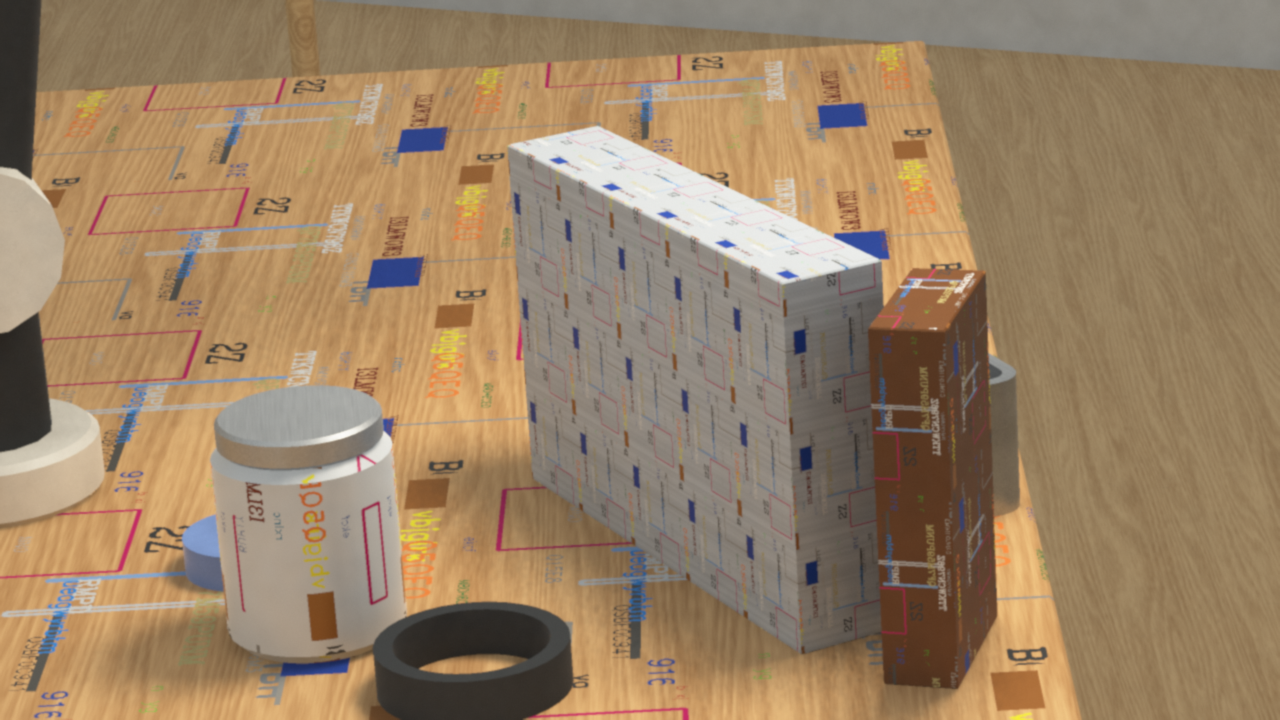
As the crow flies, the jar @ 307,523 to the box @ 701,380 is 0.21 m.
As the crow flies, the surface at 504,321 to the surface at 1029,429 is 1.97 m.
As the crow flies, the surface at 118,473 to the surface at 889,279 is 0.51 m.
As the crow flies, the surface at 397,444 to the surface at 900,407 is 0.47 m.
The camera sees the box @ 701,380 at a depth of 1.95 m.
